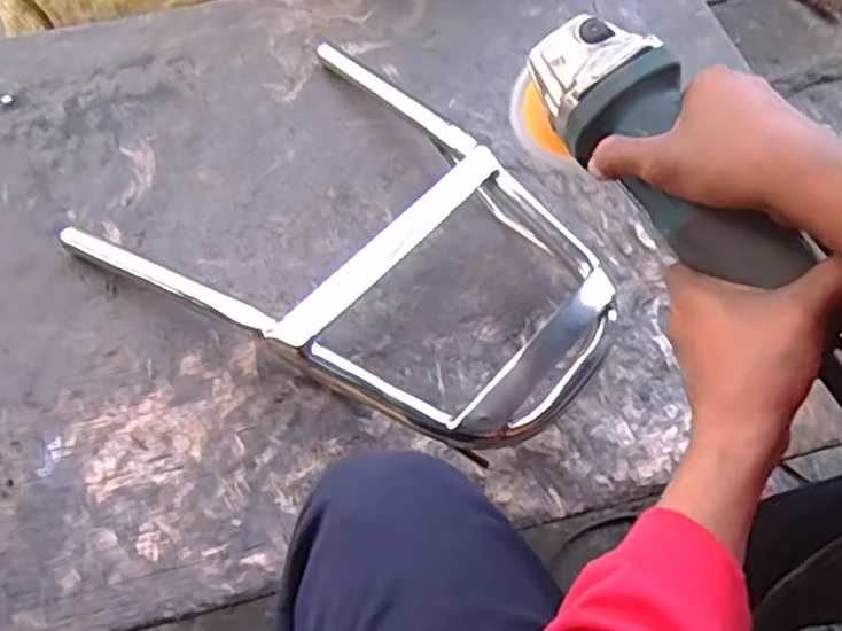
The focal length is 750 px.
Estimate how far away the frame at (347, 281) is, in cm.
57.4
